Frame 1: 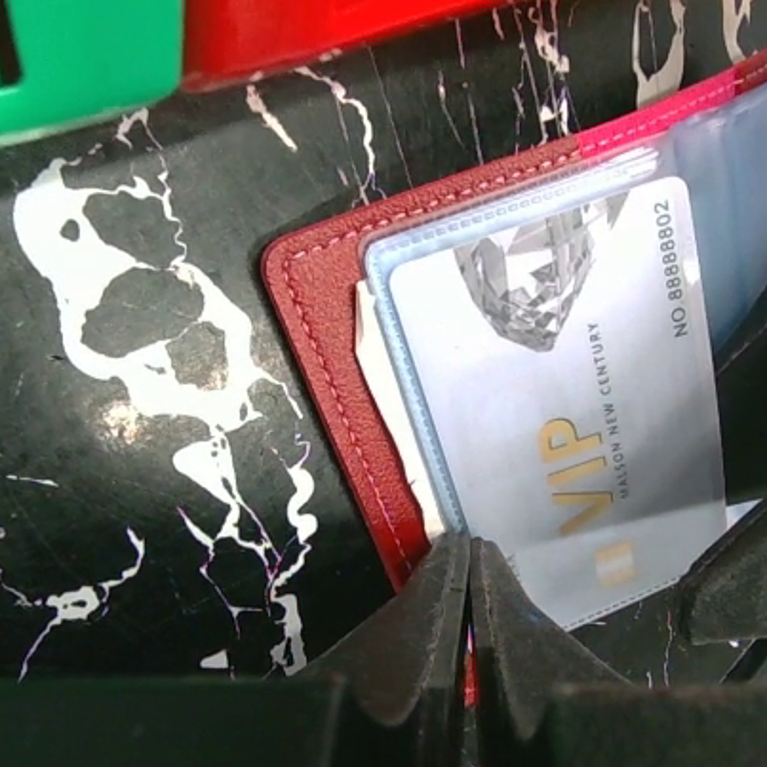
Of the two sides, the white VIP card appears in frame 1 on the right.
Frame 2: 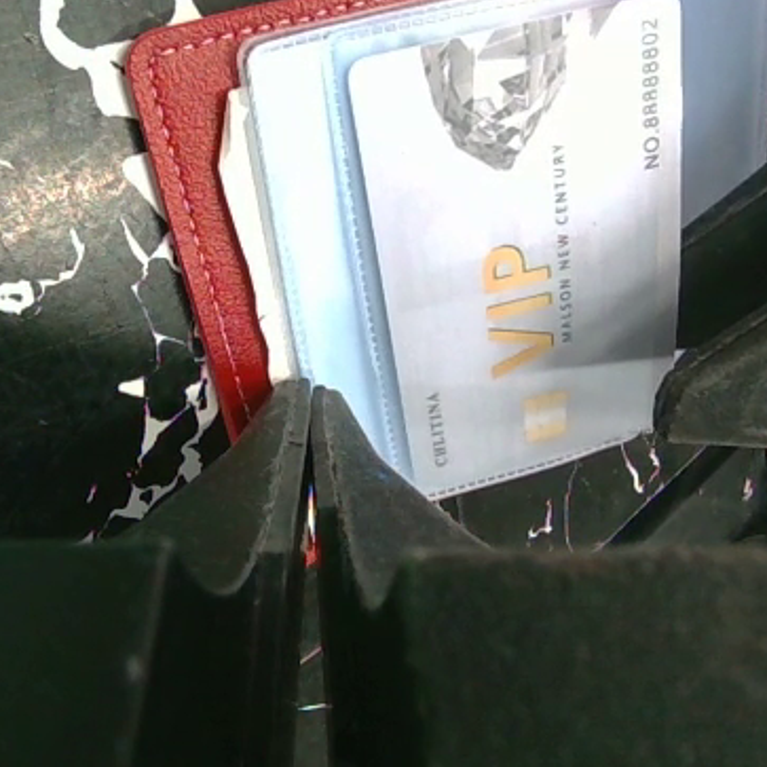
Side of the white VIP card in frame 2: right.
